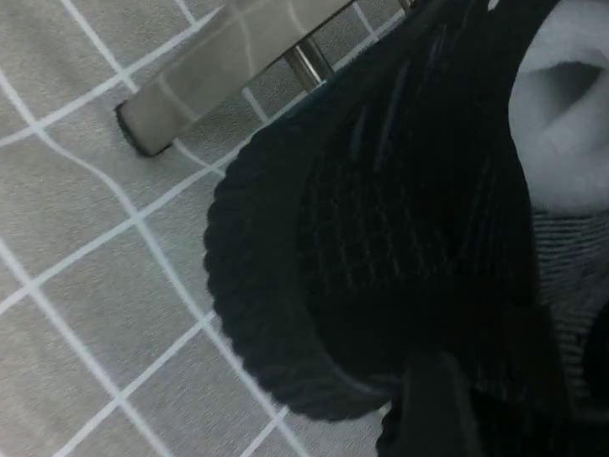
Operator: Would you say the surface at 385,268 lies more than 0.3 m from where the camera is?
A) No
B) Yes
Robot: A
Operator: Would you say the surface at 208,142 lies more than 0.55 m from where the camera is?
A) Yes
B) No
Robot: B
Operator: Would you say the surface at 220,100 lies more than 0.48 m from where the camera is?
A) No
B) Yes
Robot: A
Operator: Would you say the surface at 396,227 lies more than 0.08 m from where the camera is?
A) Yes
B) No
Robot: A
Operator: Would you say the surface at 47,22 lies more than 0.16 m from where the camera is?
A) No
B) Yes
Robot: B
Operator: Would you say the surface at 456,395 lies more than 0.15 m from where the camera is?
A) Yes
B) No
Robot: B
